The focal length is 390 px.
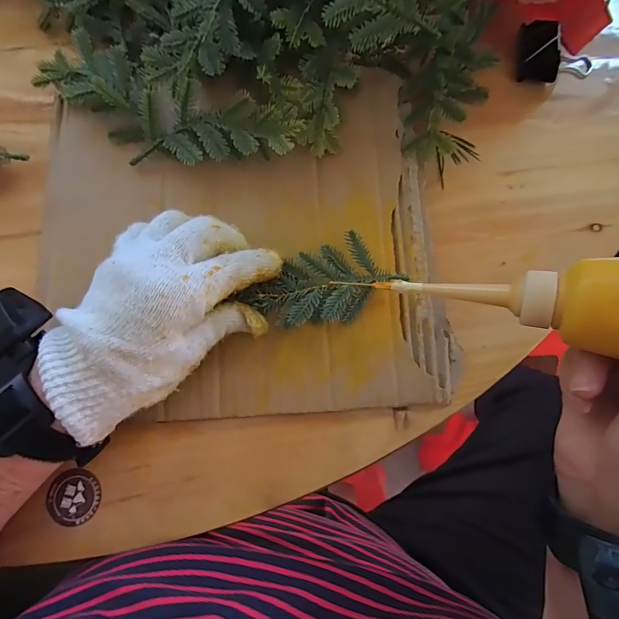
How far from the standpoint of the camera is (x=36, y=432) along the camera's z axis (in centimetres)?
20.7

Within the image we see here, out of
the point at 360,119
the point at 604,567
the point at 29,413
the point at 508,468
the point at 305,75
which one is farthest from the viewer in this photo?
the point at 508,468

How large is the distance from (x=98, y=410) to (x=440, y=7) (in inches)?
13.35

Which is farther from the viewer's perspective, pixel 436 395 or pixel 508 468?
pixel 508 468

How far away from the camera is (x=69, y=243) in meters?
0.28

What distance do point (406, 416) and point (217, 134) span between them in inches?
9.17

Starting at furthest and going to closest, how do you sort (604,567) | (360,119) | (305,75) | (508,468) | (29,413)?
(508,468)
(360,119)
(305,75)
(29,413)
(604,567)

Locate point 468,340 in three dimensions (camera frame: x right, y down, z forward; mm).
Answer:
(113, 22, 279)

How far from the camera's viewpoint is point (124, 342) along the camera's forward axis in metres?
0.20

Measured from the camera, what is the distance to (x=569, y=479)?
0.22 m

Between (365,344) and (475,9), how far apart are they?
0.26 meters

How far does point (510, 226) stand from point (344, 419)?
0.19 m

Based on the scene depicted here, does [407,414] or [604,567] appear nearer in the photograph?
[604,567]

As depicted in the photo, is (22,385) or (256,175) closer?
(22,385)

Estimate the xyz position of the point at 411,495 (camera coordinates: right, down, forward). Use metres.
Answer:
(0.120, 0.220, 0.464)

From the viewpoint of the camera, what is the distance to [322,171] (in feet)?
0.94

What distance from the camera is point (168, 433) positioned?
0.27 meters

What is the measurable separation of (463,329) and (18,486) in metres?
0.29

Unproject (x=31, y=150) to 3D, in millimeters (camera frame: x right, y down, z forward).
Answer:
(-210, -120, 296)

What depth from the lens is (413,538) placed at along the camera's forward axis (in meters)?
0.43

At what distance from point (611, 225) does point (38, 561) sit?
45.7cm

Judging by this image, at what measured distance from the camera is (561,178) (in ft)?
1.00

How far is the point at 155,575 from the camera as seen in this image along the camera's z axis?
0.23 meters
